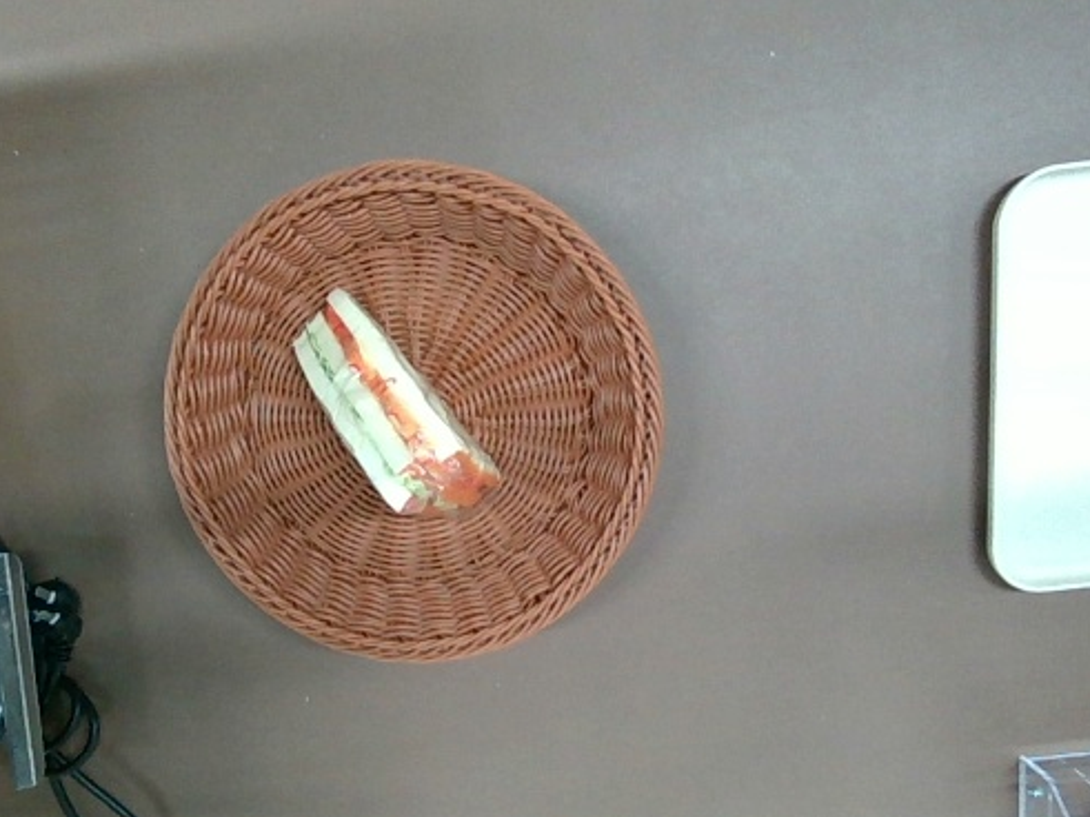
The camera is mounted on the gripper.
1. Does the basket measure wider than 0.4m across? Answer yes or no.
No.
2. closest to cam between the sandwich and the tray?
The sandwich.
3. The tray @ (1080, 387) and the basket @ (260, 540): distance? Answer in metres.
0.525m.
